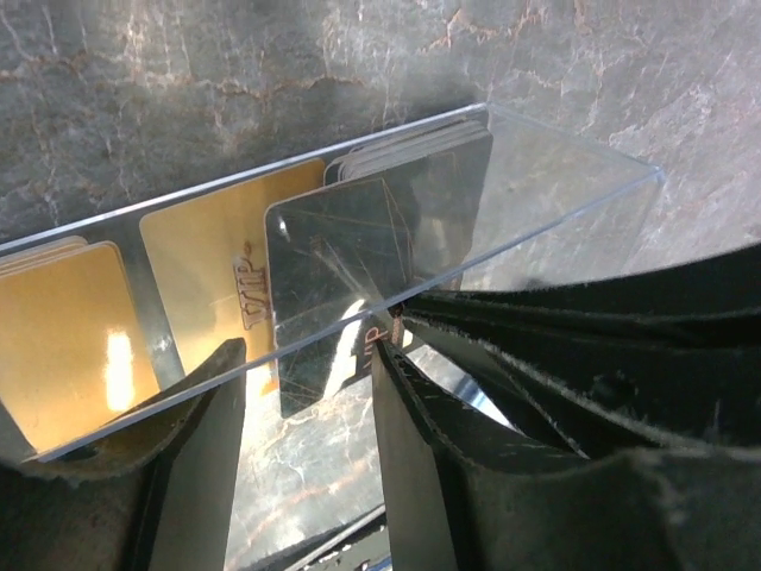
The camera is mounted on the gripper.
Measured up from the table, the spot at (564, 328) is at 72 millimeters.
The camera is 117 millimeters above the table.
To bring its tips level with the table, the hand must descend 29 millimeters.
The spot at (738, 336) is 102 millimeters above the table.
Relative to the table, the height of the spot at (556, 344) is 74 millimeters.
